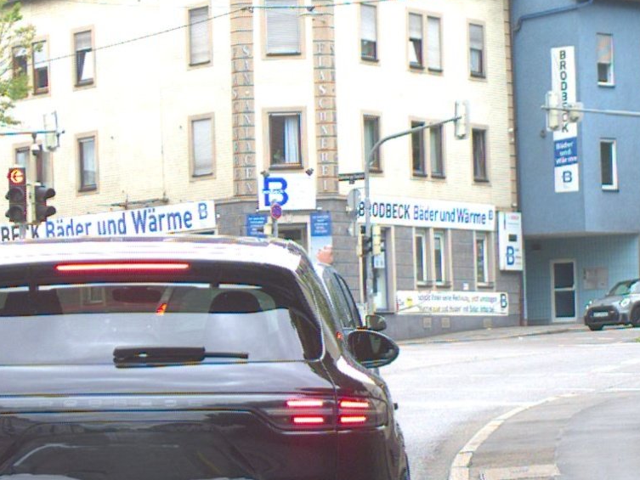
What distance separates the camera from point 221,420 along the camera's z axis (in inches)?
364

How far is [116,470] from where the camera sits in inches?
361

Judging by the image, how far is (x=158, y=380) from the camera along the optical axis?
30.5 feet

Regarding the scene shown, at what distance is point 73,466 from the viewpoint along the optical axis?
9.22 metres

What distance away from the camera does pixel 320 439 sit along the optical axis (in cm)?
924

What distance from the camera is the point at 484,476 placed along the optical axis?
20.6m

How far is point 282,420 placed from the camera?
9.27m

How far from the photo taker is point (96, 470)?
361 inches

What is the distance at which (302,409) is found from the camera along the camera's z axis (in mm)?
9274
